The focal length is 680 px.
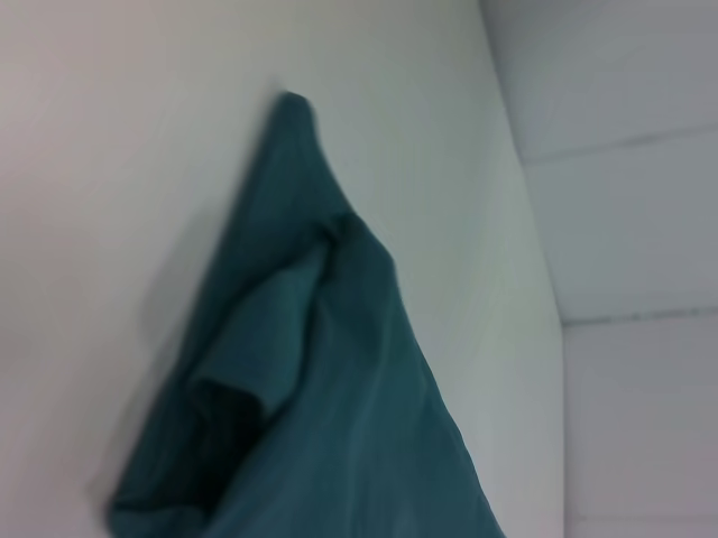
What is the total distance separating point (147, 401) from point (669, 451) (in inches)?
40.78

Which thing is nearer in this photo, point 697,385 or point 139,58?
point 139,58

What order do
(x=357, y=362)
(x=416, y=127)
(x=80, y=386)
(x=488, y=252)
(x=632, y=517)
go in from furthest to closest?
(x=632, y=517)
(x=488, y=252)
(x=416, y=127)
(x=357, y=362)
(x=80, y=386)

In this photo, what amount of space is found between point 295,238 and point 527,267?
0.735m

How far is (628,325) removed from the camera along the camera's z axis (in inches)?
49.17

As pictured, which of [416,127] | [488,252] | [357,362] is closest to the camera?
[357,362]

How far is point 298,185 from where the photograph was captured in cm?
34.8

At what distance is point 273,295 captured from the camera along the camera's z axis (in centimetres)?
26.6

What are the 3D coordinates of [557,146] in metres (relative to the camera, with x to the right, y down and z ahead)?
(0.308, -0.191, 1.030)

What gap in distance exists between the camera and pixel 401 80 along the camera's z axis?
0.547 meters

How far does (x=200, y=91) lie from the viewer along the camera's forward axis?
0.281 m

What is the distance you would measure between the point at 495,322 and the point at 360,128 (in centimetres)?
38.0

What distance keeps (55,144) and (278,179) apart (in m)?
0.132

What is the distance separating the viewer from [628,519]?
1.026 metres

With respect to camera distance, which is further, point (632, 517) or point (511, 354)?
point (632, 517)

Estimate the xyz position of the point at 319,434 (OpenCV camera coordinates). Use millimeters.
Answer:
(-12, 61, 258)

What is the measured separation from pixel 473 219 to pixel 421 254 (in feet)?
0.696

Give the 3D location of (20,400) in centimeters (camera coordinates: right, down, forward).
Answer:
(-8.8, 3.4, 18.4)

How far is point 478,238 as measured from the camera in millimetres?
733

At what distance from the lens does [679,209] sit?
1066mm

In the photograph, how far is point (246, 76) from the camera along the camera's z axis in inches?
12.52

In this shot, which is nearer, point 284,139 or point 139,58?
point 139,58

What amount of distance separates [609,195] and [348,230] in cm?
83.8
